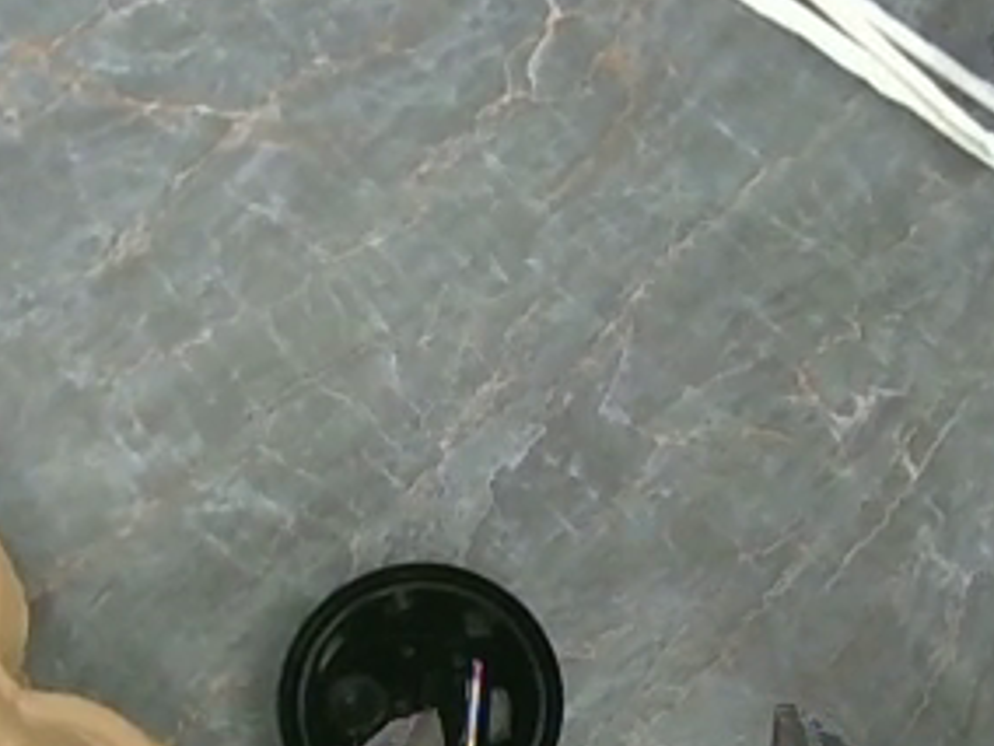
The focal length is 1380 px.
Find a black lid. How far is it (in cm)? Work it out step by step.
Location: (425, 635)
Edge pixels: (296, 642), (554, 742)
Size in the image = sqrt((554 - 296)^2 + (742 - 642)^2) = 277 px
True size: about 8.8 cm
Distance from the camera = focal length * true size / size in the image = 1380 * 8.8 / 277 = 43.8 cm
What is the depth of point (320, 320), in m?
0.477
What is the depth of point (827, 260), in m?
0.526
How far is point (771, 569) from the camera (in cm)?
49.4
